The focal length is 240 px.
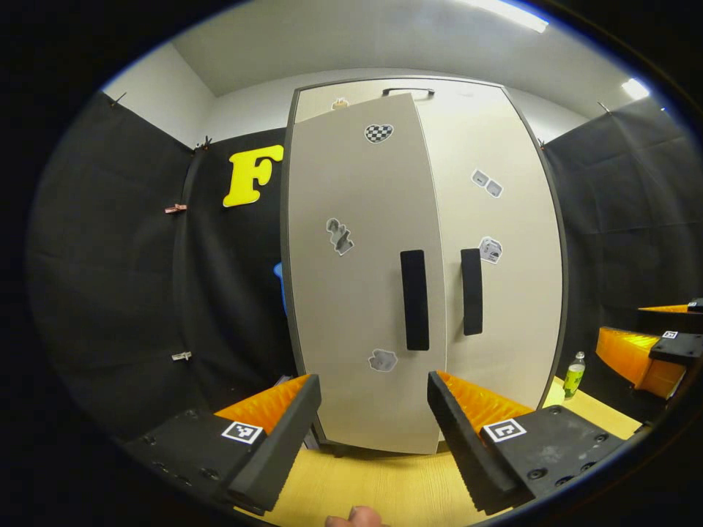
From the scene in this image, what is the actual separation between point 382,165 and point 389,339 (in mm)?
290

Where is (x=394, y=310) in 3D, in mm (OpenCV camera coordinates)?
(58, 74, 312)

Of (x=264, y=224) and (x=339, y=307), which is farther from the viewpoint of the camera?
(x=264, y=224)

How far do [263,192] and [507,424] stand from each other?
1.063 metres

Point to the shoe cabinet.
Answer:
[417,84]

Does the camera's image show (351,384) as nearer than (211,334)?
Yes

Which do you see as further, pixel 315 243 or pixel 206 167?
pixel 206 167

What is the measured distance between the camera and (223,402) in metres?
0.795

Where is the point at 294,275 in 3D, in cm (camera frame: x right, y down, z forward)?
(-9.8, 2.3, 39.0)

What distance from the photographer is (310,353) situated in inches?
14.79

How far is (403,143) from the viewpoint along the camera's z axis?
30.6cm

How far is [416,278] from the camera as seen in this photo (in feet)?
0.959

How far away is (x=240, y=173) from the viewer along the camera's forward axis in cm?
92.3

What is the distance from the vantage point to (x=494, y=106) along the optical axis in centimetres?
32.0

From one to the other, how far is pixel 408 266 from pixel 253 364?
91.2 cm

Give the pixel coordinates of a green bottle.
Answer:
(574,375)

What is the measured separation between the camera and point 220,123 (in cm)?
95.7

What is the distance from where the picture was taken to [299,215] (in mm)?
386

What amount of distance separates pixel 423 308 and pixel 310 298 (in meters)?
0.182
